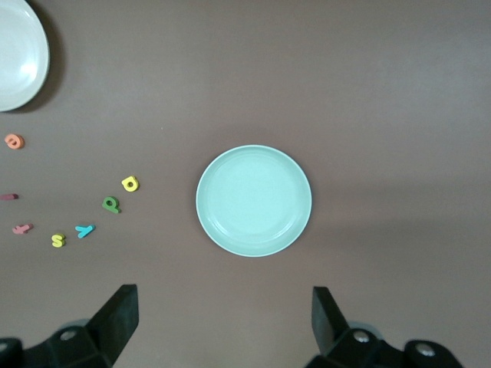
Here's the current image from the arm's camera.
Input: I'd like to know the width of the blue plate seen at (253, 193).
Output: Approximately 19.7 centimeters.
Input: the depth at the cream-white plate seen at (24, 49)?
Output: Approximately 49.6 centimeters.
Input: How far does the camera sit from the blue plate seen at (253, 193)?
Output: Approximately 53.0 centimeters.
